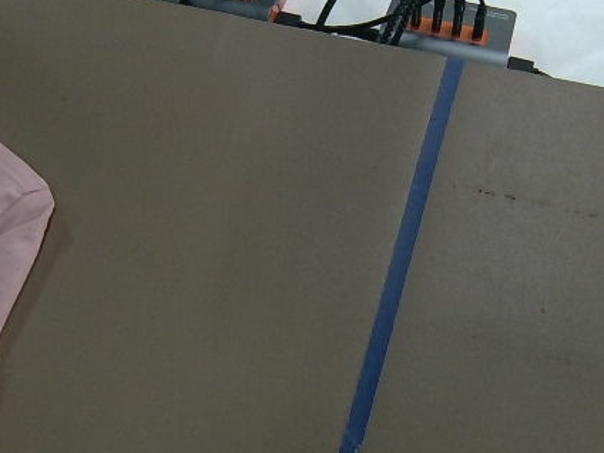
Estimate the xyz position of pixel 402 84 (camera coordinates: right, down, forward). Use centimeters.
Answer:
(5.8, -8.1, 38.0)

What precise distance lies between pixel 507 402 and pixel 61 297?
236 millimetres

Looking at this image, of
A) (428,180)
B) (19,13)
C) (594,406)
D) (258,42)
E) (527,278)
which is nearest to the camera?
(594,406)

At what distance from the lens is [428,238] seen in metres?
0.346

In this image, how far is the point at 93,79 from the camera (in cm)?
40.4

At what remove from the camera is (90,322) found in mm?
350

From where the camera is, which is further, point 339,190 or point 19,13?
point 19,13

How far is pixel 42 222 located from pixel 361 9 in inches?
11.58

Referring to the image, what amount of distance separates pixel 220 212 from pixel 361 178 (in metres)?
0.079

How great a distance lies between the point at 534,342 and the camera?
1.049 ft

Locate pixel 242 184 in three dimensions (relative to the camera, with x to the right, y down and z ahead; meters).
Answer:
(-0.032, -0.023, 0.369)

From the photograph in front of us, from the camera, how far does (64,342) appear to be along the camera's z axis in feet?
1.139

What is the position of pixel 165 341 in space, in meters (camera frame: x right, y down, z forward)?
(-0.070, 0.059, 0.341)

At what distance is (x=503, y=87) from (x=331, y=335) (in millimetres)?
172

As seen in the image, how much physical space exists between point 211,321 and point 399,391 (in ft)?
0.337

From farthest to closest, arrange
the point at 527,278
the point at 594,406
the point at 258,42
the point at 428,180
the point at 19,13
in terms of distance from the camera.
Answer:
the point at 19,13 → the point at 258,42 → the point at 428,180 → the point at 527,278 → the point at 594,406

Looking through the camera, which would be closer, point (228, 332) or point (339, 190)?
point (228, 332)

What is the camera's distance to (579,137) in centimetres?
35.7

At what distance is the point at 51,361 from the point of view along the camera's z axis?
1.130 ft

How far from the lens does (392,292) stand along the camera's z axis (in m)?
0.337

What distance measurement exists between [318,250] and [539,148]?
134mm

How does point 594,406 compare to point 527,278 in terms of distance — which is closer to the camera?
point 594,406

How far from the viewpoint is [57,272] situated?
362 millimetres
